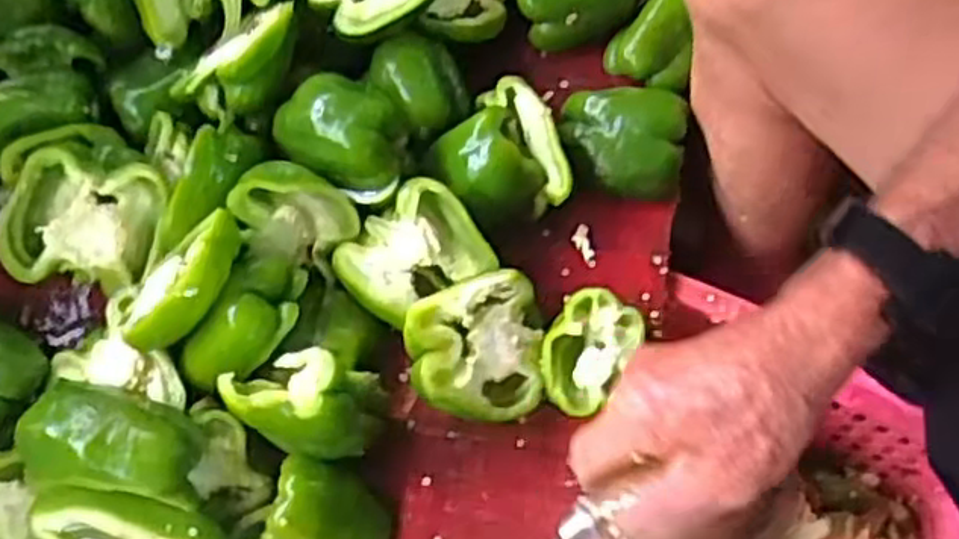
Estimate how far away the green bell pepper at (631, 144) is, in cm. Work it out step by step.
Opposite edges: (557, 126), (688, 126)
Real span ≈ 8.3 cm
Apparent span = 688 − 557 = 131 px
Focal length ≈ 950 px
Depth = focal length × real span / apparent span = 950 × 8.3 / 131 = 60.2 cm
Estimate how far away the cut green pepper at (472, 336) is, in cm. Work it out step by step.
Opposite edges: (498, 269), (497, 422)
Real span ≈ 8.8 cm
Apparent span = √((498 − 497)² + (422 − 269)²) = 153 px
Depth = focal length × real span / apparent span = 950 × 8.8 / 153 = 54.6 cm
